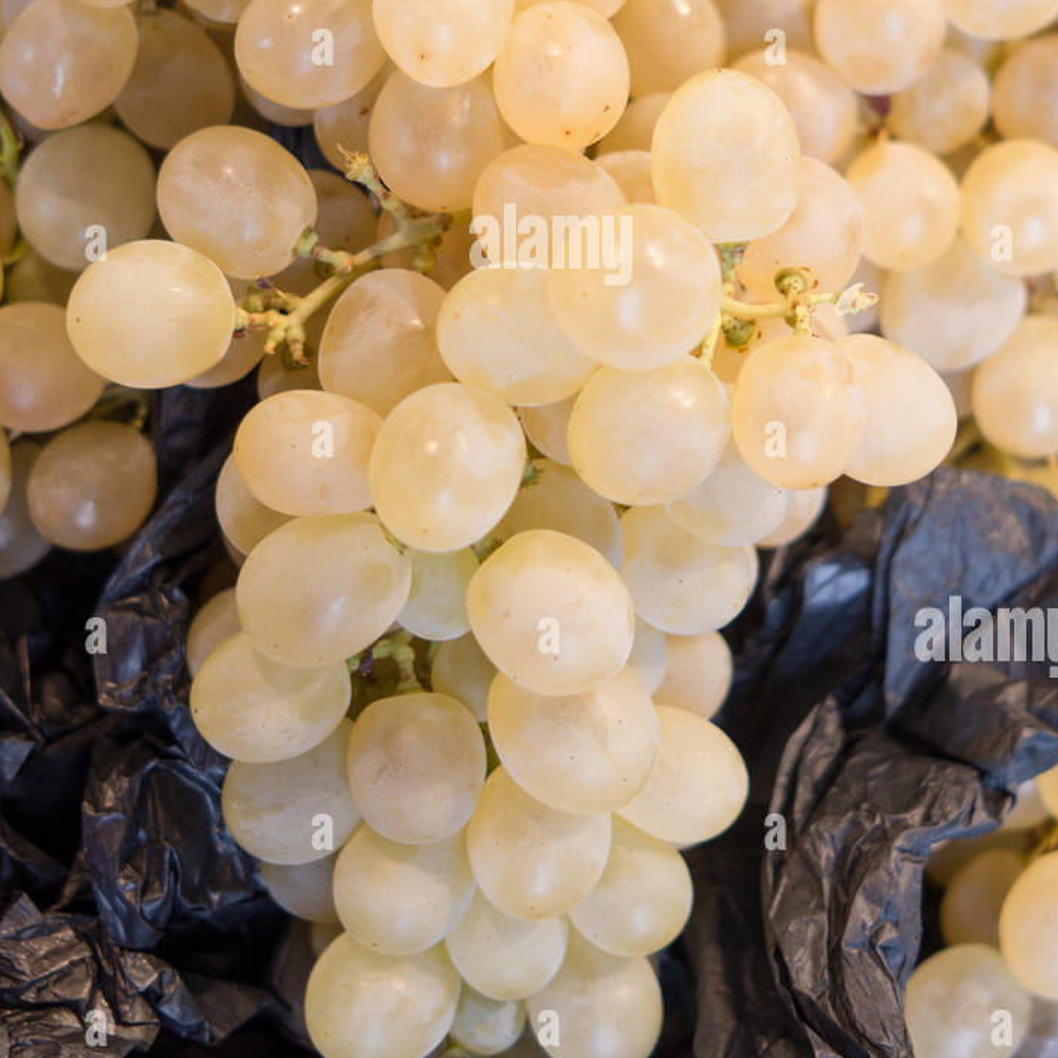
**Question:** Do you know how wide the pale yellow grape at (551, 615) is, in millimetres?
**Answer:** approx. 18 mm

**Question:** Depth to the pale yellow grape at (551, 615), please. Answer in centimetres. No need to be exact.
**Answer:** approx. 24 cm

